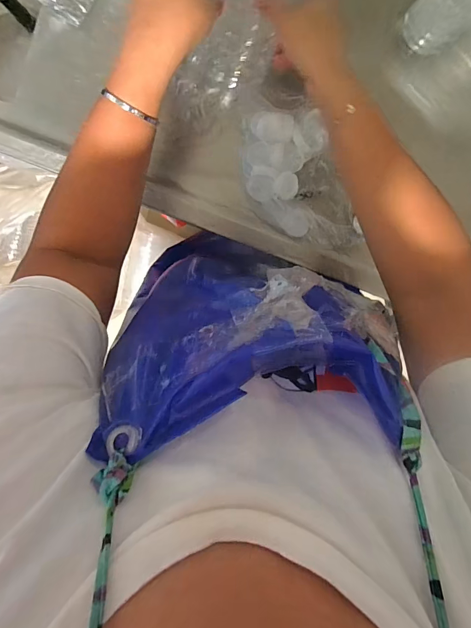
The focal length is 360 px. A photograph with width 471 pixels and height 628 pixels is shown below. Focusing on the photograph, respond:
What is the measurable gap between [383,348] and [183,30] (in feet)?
0.970

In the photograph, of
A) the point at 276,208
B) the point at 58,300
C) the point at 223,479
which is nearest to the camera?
the point at 223,479

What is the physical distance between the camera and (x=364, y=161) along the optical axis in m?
0.312

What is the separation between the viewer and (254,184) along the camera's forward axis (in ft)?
1.437

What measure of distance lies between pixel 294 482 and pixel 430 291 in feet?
0.672

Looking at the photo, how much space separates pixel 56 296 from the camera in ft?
0.841

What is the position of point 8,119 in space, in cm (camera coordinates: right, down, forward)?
(-28.3, -24.7, 43.8)

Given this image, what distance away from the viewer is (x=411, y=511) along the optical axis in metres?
0.180

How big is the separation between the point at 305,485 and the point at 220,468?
0.042 metres

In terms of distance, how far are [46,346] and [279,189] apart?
1.040 feet

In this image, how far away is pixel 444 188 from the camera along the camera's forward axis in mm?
460

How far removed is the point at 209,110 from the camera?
42.4 centimetres

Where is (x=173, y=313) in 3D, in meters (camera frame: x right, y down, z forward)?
(-0.044, -0.003, 0.264)

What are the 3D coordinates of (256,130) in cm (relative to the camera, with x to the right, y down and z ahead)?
(2.6, -22.7, 42.2)

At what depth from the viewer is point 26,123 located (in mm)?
435

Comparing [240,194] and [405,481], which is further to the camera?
[240,194]

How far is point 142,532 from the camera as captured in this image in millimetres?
156

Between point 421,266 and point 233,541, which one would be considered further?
point 421,266

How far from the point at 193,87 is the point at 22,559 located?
45.7 cm

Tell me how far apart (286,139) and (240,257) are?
0.591 feet

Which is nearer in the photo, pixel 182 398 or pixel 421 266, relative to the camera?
pixel 182 398

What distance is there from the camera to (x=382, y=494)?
0.606 ft

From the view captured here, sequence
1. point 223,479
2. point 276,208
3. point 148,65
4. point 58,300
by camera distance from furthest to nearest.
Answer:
point 276,208, point 148,65, point 58,300, point 223,479
